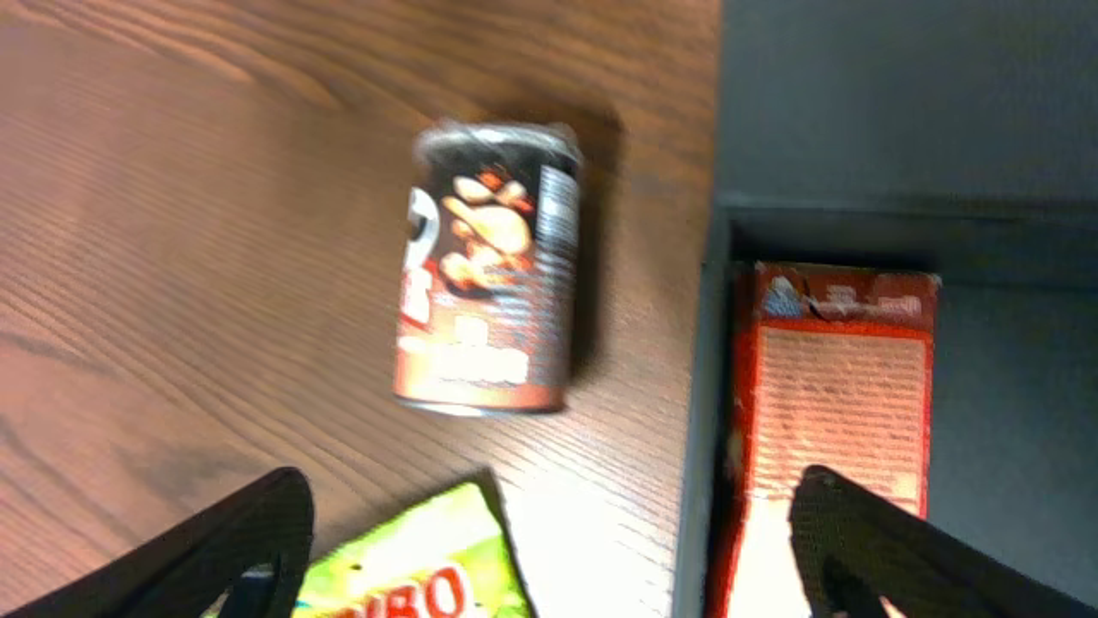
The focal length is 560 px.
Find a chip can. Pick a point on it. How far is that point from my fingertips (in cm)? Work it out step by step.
Where the fingertips would meet: at (542, 511), depth ≈ 9.5 cm
Chip can: at (493, 205), depth ≈ 19.4 cm
Forward = object depth - fingertip depth = 19.4 - 9.5 = 9.9 cm
Right of the fingertips ≈ -1.7 cm
Down from the fingertips ≈ -7.0 cm
Distance = √(forward² + right² + down²) = √(9.9² + (-1.7)² + (-7.0)²) = 12.2 cm
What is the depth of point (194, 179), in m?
0.310
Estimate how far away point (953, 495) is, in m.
0.207
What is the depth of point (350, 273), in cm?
28.0
